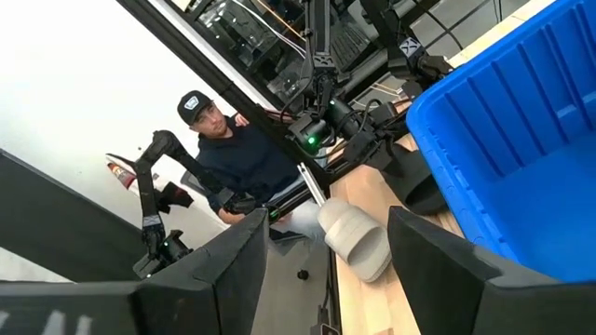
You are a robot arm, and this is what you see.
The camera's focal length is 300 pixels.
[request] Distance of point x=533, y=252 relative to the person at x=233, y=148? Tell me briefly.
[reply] Roughly 1.48 meters in a straight line.
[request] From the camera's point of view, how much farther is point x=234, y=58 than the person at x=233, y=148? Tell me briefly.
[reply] Close to 1.87 meters.
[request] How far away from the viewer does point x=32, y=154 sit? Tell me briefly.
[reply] Approximately 2.57 meters.
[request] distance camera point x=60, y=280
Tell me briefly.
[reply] Maybe 1.75 meters.
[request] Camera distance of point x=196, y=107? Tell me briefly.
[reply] About 1.63 meters from the camera.
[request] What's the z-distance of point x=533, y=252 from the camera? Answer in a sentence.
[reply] Point x=533, y=252 sits about 0.39 meters away.
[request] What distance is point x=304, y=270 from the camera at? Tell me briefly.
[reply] Close to 2.06 meters.
